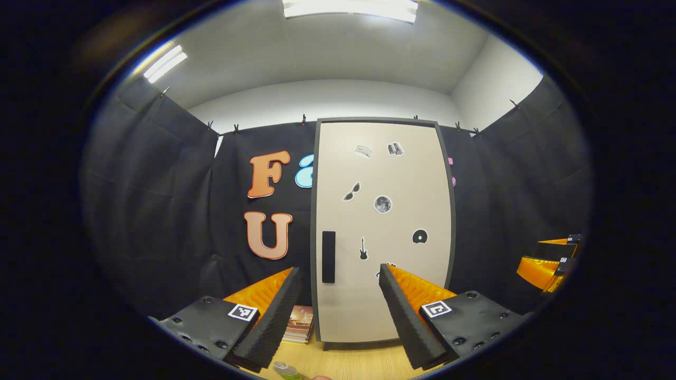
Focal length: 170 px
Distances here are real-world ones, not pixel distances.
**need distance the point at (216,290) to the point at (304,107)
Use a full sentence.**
The estimated distance from the point at (304,107) to the point at (216,290) is 1.98 m.

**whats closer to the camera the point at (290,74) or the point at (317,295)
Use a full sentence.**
Comparing the point at (290,74) with the point at (317,295), the nearer to the camera is the point at (317,295).

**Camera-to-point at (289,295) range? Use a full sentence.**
The point at (289,295) lies at roughly 0.10 m from the camera.

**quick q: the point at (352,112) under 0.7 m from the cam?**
No.

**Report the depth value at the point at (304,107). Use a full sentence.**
Measured from the camera, the point at (304,107) is 1.55 m away.

